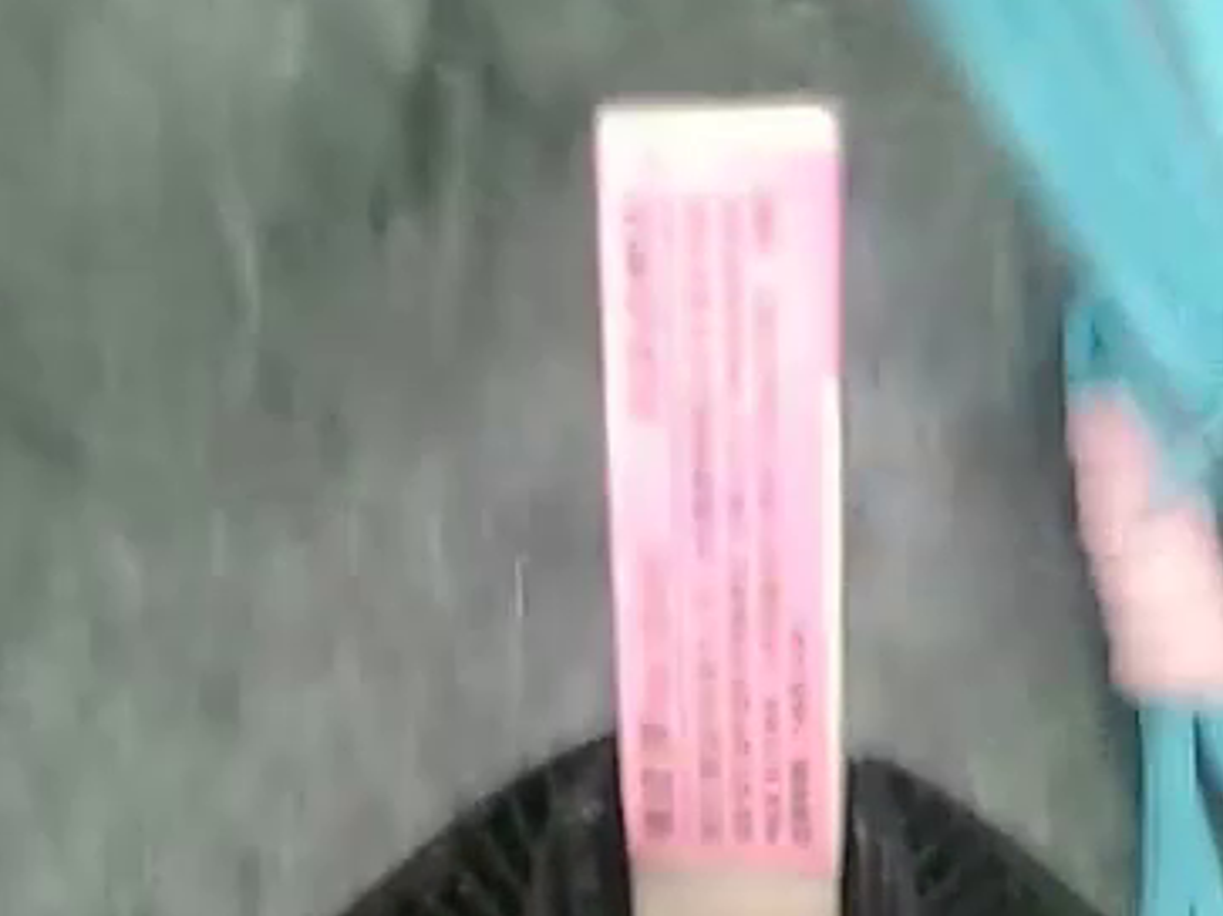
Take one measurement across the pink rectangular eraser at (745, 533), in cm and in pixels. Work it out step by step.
Real span ≈ 1.5 cm
Edges: (611, 533), (840, 533)
Span in the image = 840 − 611 = 229 px
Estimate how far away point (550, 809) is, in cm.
10.4
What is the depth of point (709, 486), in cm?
9.8
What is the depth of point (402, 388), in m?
0.172
